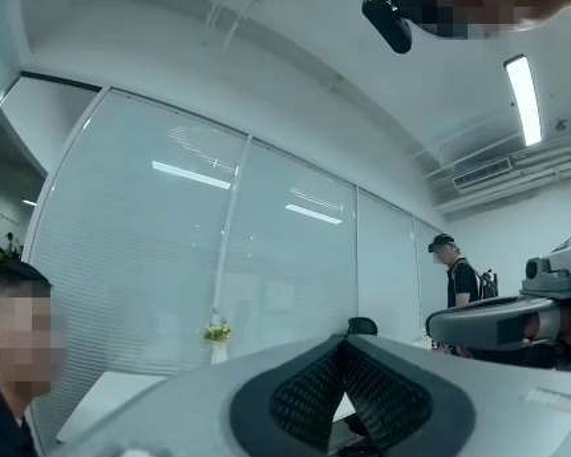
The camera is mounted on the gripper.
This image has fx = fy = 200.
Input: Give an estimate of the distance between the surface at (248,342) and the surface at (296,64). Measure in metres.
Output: 2.607 metres.
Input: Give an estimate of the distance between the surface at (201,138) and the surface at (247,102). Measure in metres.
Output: 0.527 metres.
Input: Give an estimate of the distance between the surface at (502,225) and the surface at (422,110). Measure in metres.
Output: 2.200 metres.
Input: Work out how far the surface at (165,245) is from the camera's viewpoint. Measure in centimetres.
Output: 108.9 centimetres.
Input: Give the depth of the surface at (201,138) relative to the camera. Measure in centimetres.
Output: 132.0 centimetres.
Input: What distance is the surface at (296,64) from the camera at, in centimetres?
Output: 190.4 centimetres.
